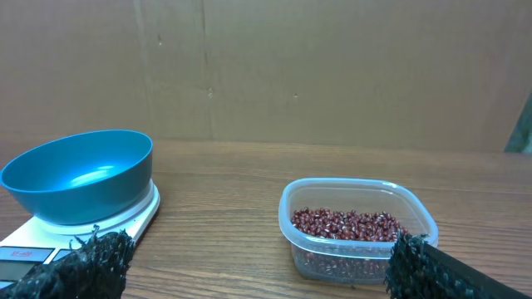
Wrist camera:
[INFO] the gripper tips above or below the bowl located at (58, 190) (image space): below
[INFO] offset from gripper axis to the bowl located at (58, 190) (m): left 0.21, down 0.08
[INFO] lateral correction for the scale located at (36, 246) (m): left 0.27
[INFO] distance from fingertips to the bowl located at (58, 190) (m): 0.28
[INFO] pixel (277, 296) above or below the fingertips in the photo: below
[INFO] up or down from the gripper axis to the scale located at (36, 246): down
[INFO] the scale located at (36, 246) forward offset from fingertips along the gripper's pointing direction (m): 0.16
